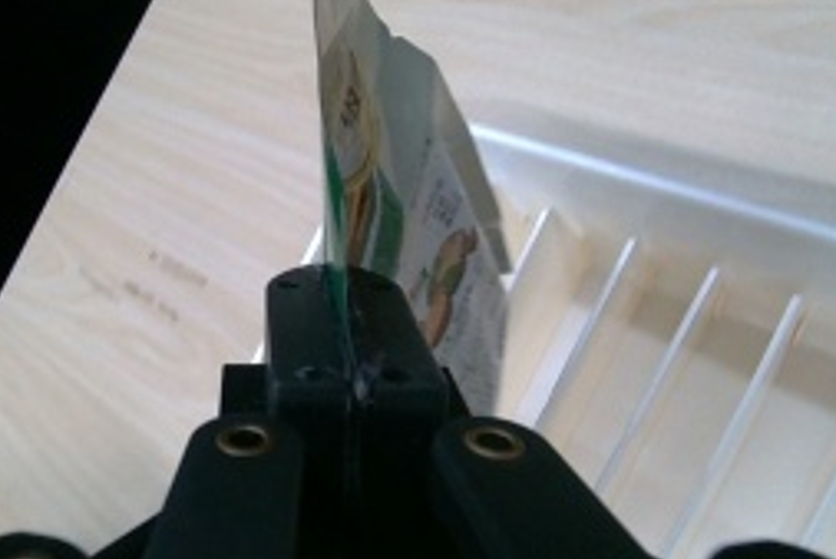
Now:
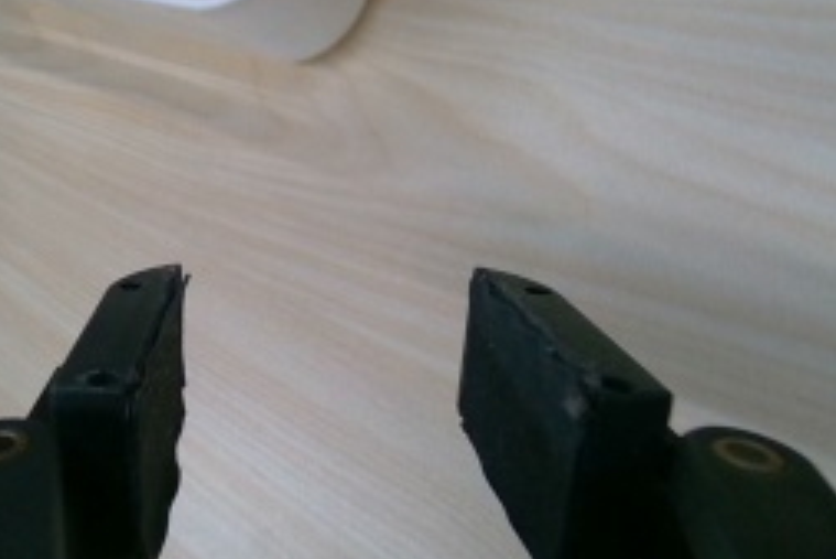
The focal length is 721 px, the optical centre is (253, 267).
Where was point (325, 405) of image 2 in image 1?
out of view
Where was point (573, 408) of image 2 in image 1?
on the gripper
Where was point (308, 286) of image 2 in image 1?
out of view
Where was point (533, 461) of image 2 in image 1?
on the gripper
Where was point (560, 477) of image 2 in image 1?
on the gripper
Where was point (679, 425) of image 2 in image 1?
out of view
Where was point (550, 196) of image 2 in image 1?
out of view
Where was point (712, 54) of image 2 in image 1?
out of view
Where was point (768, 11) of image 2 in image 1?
out of view
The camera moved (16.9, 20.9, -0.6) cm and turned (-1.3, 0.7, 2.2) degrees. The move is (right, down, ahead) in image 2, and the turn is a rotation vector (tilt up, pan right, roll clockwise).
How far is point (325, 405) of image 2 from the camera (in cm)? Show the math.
Match in image 1: out of view, so can't triangulate
Estimated depth ≈ 19.9 cm
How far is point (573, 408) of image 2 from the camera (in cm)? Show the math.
Match in image 1: it moves with the camera, so can't triangulate
Estimated depth ≈ 7.1 cm
